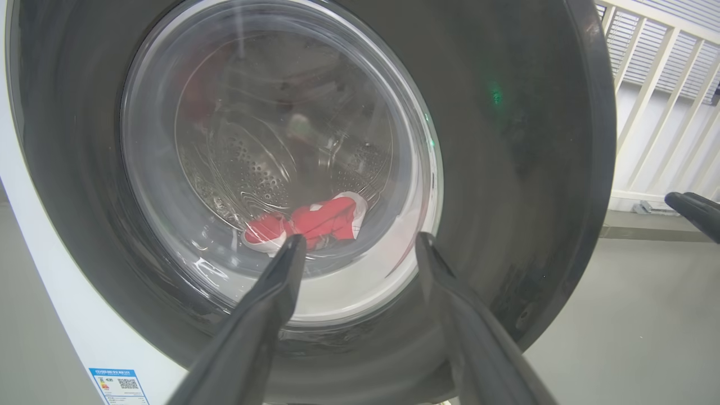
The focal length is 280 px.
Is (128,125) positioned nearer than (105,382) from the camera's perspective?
Yes

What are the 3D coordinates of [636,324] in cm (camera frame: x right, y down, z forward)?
(89.6, 35.0, 84.6)

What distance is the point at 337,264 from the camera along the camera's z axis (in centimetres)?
36.6

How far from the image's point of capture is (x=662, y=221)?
1.497m

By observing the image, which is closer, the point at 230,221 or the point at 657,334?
the point at 230,221

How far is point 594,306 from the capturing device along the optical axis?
91.4 cm

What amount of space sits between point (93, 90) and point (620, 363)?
3.834 feet

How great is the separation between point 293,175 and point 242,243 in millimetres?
120

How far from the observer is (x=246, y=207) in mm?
391

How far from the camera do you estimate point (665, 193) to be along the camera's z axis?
155.5cm

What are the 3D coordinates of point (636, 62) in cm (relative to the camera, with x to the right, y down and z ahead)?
(129.4, -72.8, 120.1)

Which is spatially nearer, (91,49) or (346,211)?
(91,49)

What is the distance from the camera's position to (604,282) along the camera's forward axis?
1.055 m

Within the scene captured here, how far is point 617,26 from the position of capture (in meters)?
1.115

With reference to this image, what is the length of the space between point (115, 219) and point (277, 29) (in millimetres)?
260

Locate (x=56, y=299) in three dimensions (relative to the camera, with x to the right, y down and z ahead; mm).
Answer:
(-391, 106, 329)

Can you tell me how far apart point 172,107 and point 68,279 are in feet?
0.824

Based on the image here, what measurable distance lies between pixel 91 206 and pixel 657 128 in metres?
2.191

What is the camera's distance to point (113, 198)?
27.8 centimetres

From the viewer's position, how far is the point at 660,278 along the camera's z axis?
1.114 meters

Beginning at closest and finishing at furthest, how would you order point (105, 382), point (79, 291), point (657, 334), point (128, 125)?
point (128, 125)
point (79, 291)
point (105, 382)
point (657, 334)

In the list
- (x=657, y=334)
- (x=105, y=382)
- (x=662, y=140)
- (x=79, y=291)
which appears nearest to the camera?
(x=79, y=291)

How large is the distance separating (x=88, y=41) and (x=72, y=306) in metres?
0.327
